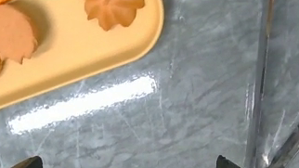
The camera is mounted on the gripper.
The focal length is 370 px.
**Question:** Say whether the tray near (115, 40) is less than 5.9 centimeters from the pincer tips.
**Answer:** No

